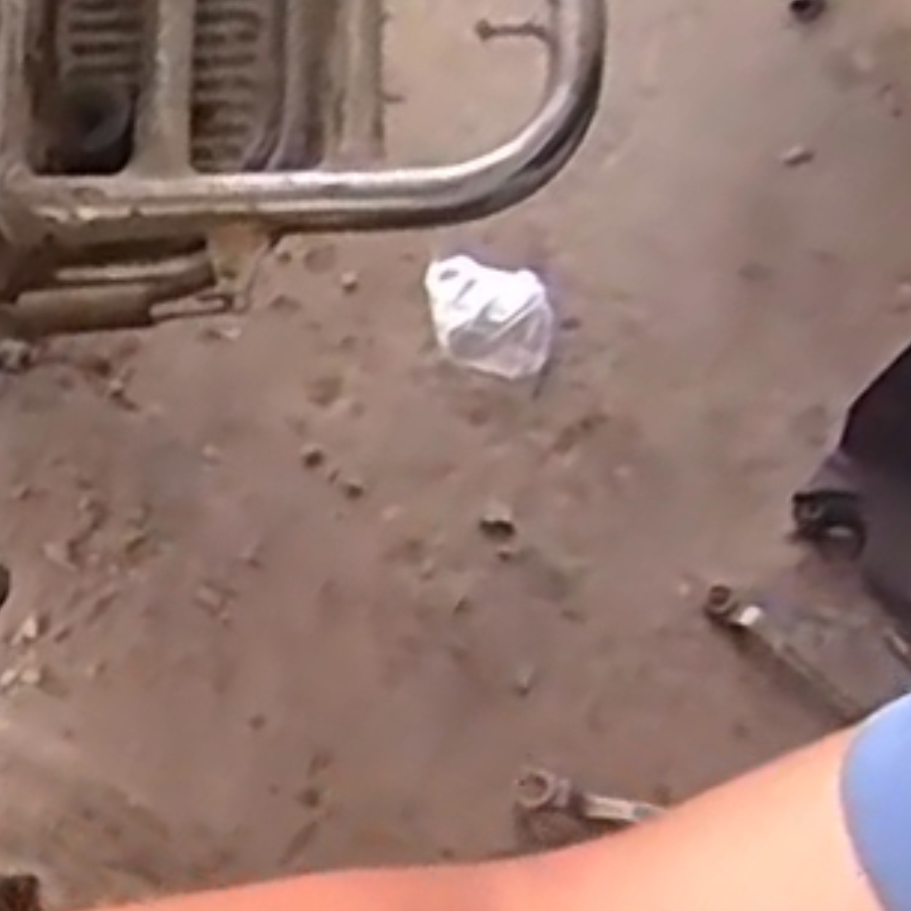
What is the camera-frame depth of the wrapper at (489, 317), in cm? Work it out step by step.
Edge pixels: (430, 317), (555, 317)
Physical size parallel to the image plane ~ 8.0 cm
Size in pixels = 555 - 430 = 125 px
Focal length ~ 1770 px
Depth = focal length * physical size / size in pixels = 1770 * 8.0 / 125 = 113.3 cm
